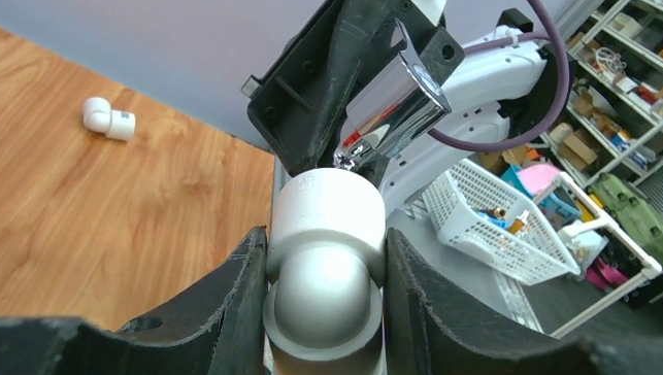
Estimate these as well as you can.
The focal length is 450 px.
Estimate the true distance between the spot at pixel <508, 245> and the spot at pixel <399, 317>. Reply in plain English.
My estimate is 84.7 centimeters.
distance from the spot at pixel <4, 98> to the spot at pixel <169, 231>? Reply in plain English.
I get 25.9 centimeters.
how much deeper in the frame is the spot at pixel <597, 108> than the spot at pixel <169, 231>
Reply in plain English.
385.2 centimeters.
